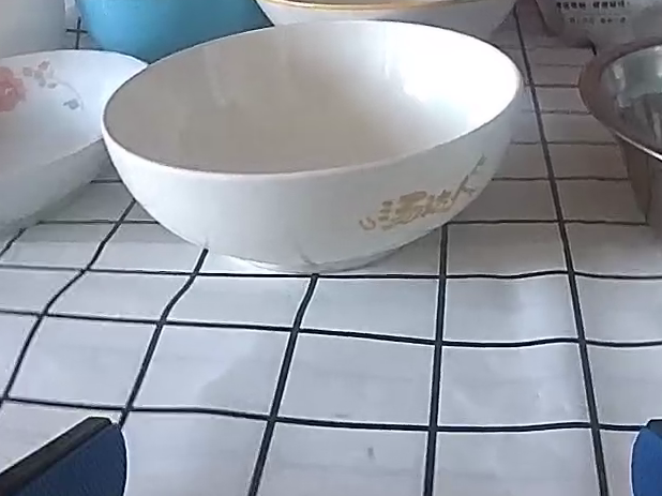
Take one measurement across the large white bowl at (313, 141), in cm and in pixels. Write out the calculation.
Real size ~ 13.9 cm
Edges: (117, 171), (517, 120)
Apparent size = sqrt((517 - 117)**2 + (171 - 120)**2) = 403 px
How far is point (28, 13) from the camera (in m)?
0.454
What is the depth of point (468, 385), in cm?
24.6
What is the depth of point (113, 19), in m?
0.445
